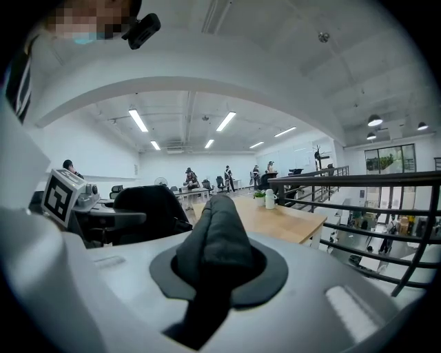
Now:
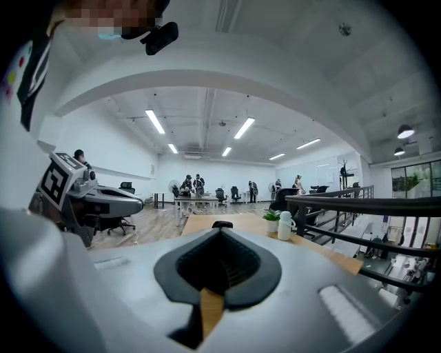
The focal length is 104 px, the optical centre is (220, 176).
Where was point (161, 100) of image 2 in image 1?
[143, 98]
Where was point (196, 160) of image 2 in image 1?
[178, 155]
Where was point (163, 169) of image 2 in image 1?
[146, 167]
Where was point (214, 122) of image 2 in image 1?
[196, 116]
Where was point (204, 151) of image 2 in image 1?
[187, 144]
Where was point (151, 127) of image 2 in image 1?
[132, 126]
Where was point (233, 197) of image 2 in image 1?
[219, 186]
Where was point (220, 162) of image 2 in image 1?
[203, 154]
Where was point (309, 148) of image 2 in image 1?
[286, 135]
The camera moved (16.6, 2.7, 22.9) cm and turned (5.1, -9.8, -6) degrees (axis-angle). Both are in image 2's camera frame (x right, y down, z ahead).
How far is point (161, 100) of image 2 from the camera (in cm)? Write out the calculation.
Match in image 1: (143, 98)
Lens distortion: too large to triangulate
Estimated depth ~ 230.5 cm
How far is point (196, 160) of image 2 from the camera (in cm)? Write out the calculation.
Match in image 1: (178, 155)
Lens distortion: small
Corrected for the turn = (178, 155) rotated by (-5.1, 9.8, 6) degrees = (200, 162)
Disparity in x = 200 - 196 = 4 px, too small to triangulate
Estimated depth ~ 587.4 cm
